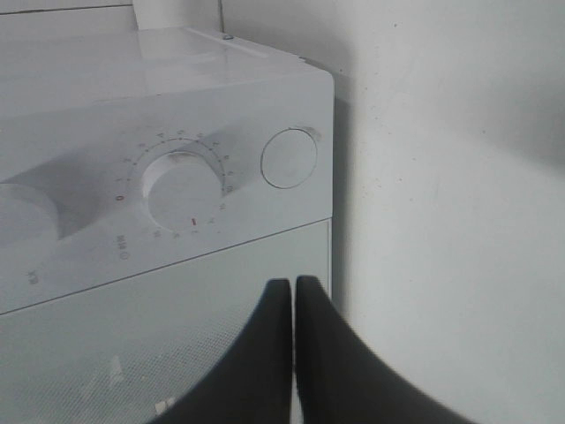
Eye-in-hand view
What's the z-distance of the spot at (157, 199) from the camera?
Approximately 0.207 metres
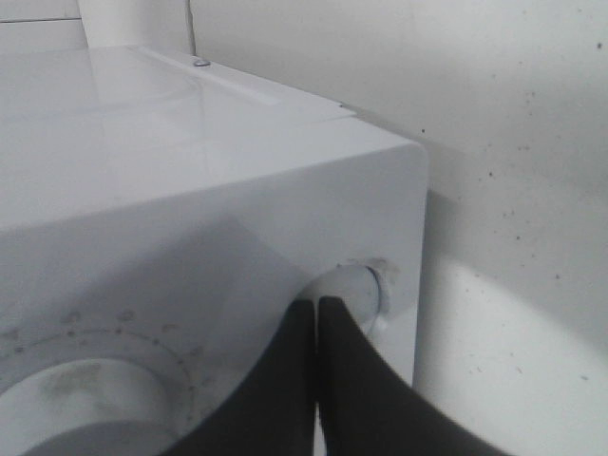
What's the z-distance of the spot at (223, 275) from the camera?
Approximately 0.098 metres
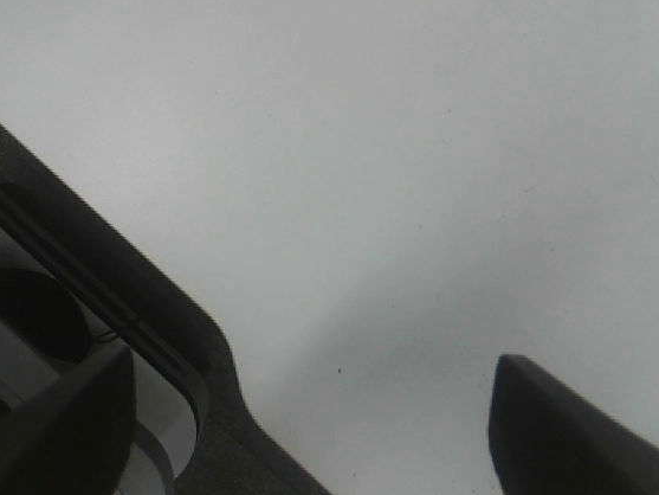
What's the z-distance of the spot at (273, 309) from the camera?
Approximately 0.306 metres
